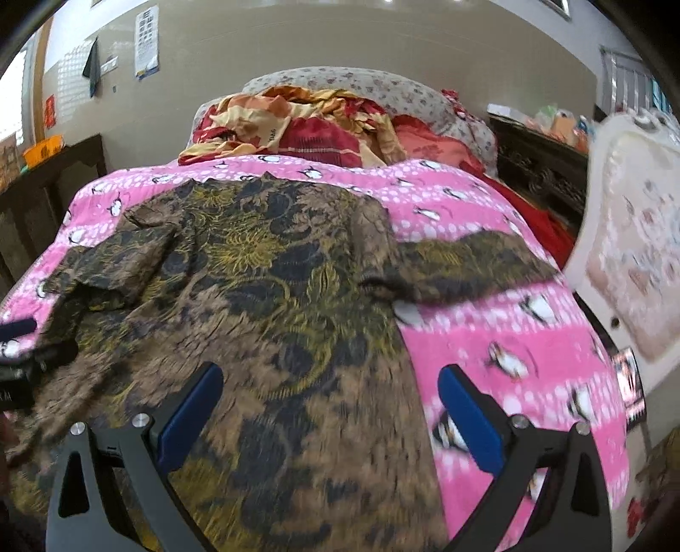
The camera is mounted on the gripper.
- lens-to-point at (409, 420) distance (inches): 6.5
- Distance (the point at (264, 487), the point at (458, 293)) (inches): 10.1
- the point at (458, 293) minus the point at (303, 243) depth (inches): -2.3
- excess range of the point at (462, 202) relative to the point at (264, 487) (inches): 10.4
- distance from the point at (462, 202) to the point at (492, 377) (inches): 12.4
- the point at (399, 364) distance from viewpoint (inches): 7.8
